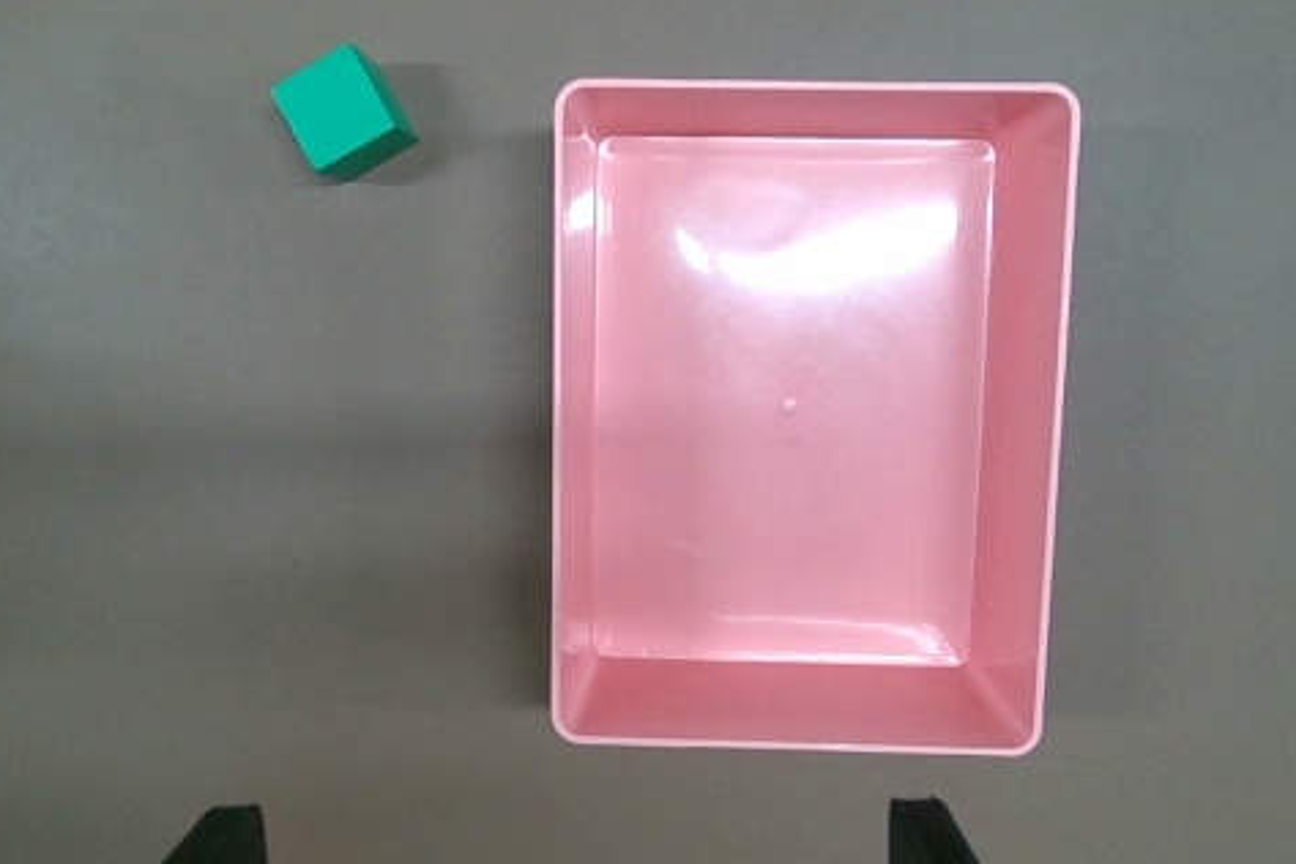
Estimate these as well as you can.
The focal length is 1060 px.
[request] What gripper opening do I need for the green cube located at column 343, row 110? Reply in plain English.
[reply] 53 mm
[request] Any idea how far the green cube located at column 343, row 110 is from the pink tray located at column 816, row 274? Reply in plain English.
[reply] I'd say 266 mm.
[request] How far does the camera sit from the green cube located at column 343, row 110? Reply in plain English.
[reply] The depth is 540 mm.
[request] Need depth of the pink tray located at column 816, row 274 from the camera. Reply in plain English.
[reply] Depth: 589 mm.
